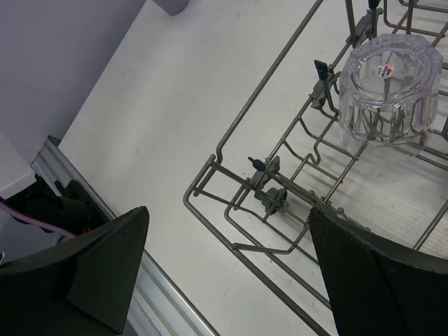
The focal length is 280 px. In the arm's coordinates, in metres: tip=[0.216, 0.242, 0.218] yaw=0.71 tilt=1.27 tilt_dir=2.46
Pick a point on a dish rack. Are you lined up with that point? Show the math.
Dish rack: pixel (210, 162)
Going straight down, the gripper lands at: (316, 240)
Gap right in the picture: about -0.038 m
Gap up in the picture: about 0.047 m
Picture right, in the arm's axes = (cos(yaw), sin(yaw)) = (cos(0.71), sin(0.71)) = (0.758, 0.652)
Picture up, in the arm's axes = (-sin(yaw), cos(yaw)) = (-0.652, 0.758)
Move = gap right * picture right + gap up * picture up = -0.038 * (0.758, 0.652) + 0.047 * (-0.652, 0.758) = (-0.059, 0.011) m
New position = tip + move = (0.216, 0.242) + (-0.059, 0.011) = (0.157, 0.253) m
Length of the move = sqrt((-0.059)^2 + 0.011^2) = 0.060 m
Lined up (within 0.02 m)? 0.060 >= 0.02, so no
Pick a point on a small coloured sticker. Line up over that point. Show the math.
Small coloured sticker: pixel (382, 70)
Going straight down, the gripper lands at: (316, 240)
Gap right in the picture: about 0.092 m
Gap up in the picture: about 0.108 m
Picture right, in the arm's axes = (cos(yaw), sin(yaw)) = (cos(0.71), sin(0.71)) = (0.758, 0.652)
Picture up, in the arm's axes = (-sin(yaw), cos(yaw)) = (-0.652, 0.758)
Move = gap right * picture right + gap up * picture up = 0.092 * (0.758, 0.652) + 0.108 * (-0.652, 0.758) = (-0.001, 0.142) m
New position = tip + move = (0.216, 0.242) + (-0.001, 0.142) = (0.215, 0.384) m
Length of the move = sqrt((-0.001)^2 + 0.142^2) = 0.142 m
Lined up before moving (within 0.02 m)? 0.142 >= 0.02, so no
